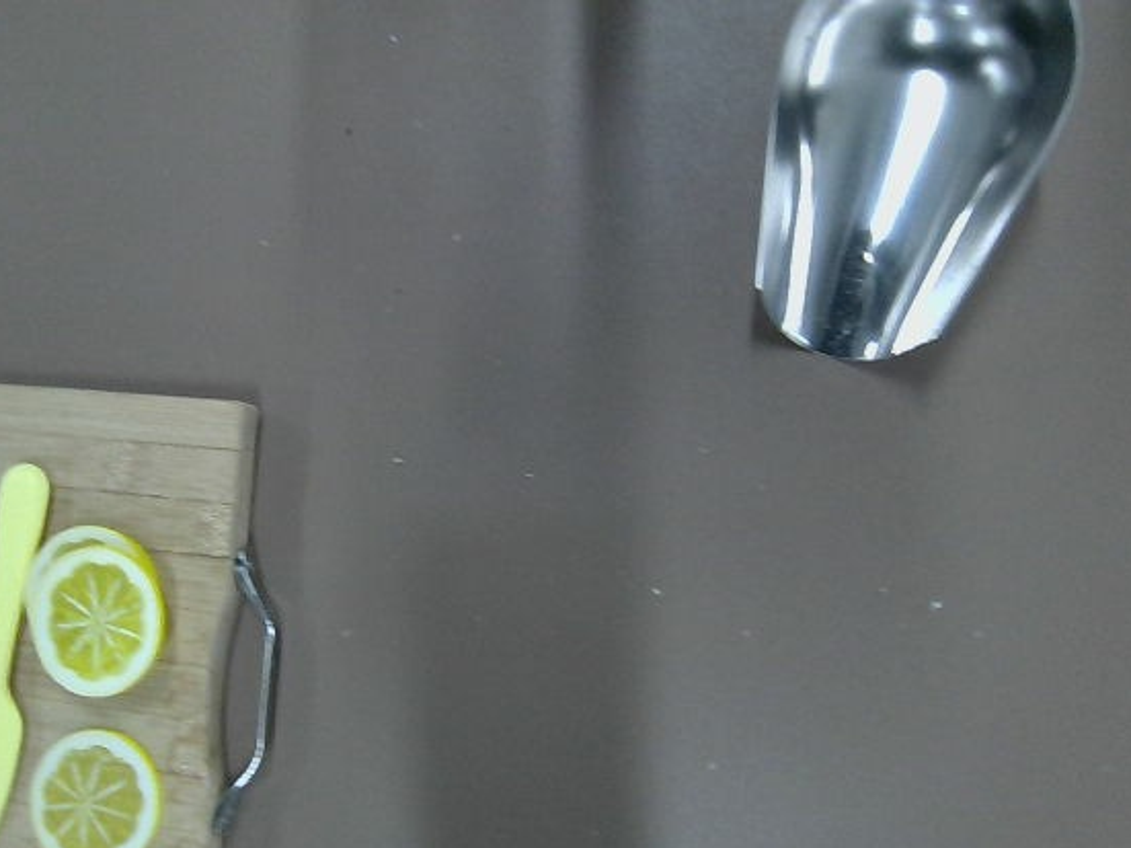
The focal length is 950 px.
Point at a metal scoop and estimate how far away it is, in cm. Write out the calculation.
Position in the image: (918, 107)
Opposite edges: (766, 161), (1030, 186)
Size in the image = sqrt((1030 - 766)^2 + (186 - 161)^2) = 265 px
Physical size ≈ 9.0 cm
Depth = focal length * physical size / size in the image = 950 * 9.0 / 265 = 32.3 cm
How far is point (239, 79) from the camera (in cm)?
42.1
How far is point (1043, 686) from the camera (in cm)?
34.9
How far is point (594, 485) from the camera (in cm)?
38.3
